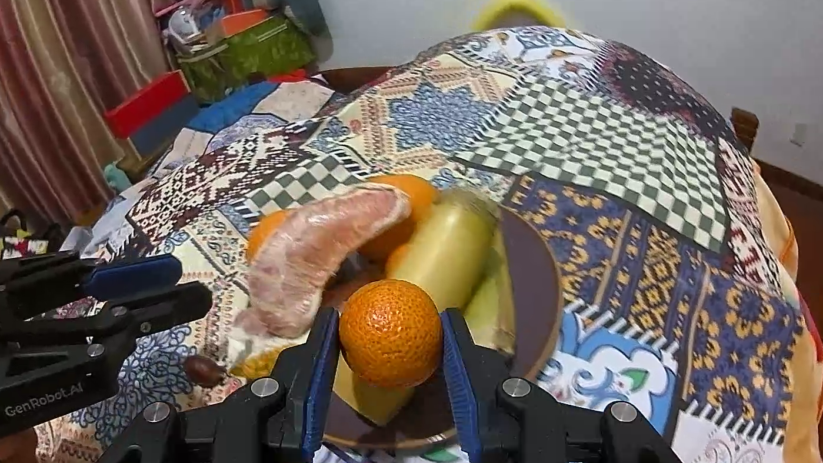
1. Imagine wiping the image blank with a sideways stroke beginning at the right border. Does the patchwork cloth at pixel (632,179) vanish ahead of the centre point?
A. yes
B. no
A
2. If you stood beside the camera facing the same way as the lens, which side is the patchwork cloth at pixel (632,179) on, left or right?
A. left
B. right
B
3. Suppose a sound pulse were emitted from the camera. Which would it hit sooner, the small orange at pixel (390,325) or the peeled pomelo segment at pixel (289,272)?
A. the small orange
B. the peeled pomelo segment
A
